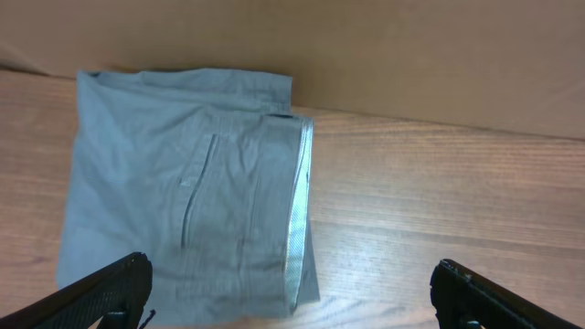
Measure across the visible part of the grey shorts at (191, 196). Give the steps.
Physical span: about 25.2 cm
Edges: (68, 200), (308, 194)
Span in pixels = sqrt((308 - 68)^2 + (200 - 194)^2) = 240 px
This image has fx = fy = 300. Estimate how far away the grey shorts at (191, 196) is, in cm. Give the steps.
Distance = focal length * physical span / span in pixels = 300 * 25.2 / 240 = 31.5 cm
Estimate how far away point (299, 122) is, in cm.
32.9
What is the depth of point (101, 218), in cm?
30.4
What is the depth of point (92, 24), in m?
0.31
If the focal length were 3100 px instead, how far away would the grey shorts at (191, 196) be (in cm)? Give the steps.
Distance = focal length * physical span / span in pixels = 3100 * 25.2 / 240 = 325.5 cm
